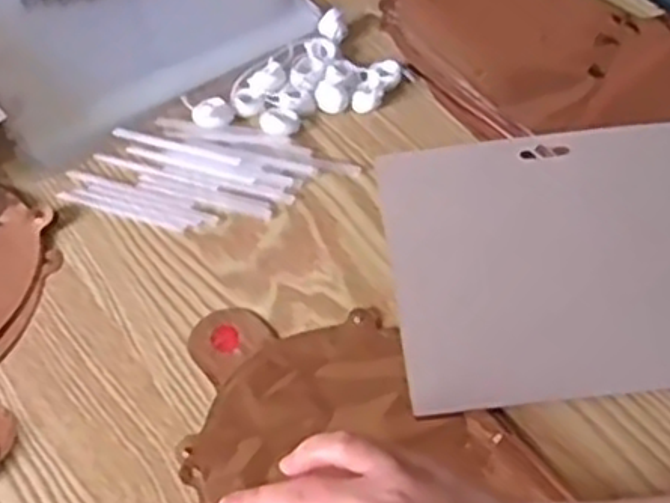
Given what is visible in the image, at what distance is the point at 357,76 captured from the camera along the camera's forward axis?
57.2 cm

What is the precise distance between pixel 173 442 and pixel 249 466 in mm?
40

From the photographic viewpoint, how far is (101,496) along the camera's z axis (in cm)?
43.1

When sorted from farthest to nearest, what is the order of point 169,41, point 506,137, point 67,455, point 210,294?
point 169,41 → point 506,137 → point 210,294 → point 67,455

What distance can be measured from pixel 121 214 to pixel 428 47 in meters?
0.219

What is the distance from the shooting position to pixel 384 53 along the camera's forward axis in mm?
597

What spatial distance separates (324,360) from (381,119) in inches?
6.70

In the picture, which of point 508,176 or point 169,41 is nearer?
point 508,176

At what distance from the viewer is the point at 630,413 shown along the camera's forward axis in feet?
1.465

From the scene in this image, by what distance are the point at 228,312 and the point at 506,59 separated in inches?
9.42

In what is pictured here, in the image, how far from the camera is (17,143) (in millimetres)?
558

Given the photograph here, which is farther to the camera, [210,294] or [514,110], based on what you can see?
[514,110]

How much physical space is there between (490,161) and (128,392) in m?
0.238

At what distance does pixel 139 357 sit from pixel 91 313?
0.129ft

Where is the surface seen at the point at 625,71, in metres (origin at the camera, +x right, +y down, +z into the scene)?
(0.177, -0.110, 0.569)

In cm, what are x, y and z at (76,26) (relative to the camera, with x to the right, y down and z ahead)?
(-17.6, -15.3, 62.5)

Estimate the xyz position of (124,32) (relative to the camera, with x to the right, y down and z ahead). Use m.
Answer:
(-0.143, -0.149, 0.624)

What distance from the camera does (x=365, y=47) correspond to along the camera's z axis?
60.6 cm

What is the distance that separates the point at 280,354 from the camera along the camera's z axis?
46.7 centimetres

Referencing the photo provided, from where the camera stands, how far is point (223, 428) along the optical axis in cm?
44.5

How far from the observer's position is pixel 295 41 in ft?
1.955

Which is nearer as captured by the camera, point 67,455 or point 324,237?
point 67,455

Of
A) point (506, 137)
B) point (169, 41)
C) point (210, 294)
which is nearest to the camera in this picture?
point (210, 294)
